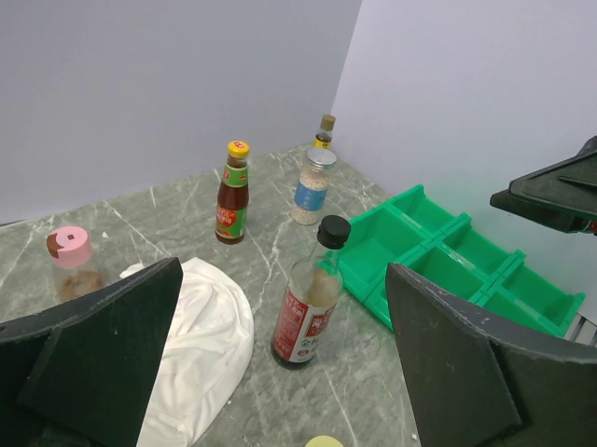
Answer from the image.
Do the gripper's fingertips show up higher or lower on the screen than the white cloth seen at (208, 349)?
higher
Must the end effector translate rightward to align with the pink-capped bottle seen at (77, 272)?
nope
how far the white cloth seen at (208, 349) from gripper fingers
roughly 38.9 cm
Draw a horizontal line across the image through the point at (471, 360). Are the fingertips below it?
nope
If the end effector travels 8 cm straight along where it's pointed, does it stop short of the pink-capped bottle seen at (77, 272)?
yep
